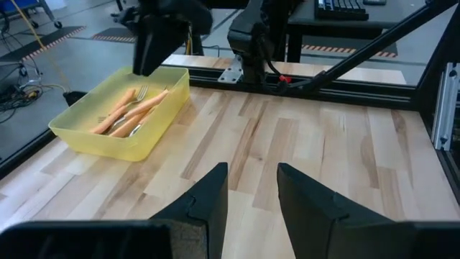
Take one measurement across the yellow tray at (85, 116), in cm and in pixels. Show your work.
Physical size ~ 28.6 cm
Edges: (81, 151), (187, 71)
Size in pixels = sqrt((187 - 81)**2 + (151 - 71)**2) = 133 px
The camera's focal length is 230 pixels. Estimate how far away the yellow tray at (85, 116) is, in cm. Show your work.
Depth = focal length * physical size / size in pixels = 230 * 28.6 / 133 = 49.5 cm
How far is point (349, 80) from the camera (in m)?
0.549
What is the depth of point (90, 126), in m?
0.504
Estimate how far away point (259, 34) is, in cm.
47.9
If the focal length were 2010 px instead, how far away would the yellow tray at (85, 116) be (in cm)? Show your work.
Depth = focal length * physical size / size in pixels = 2010 * 28.6 / 133 = 432.2 cm
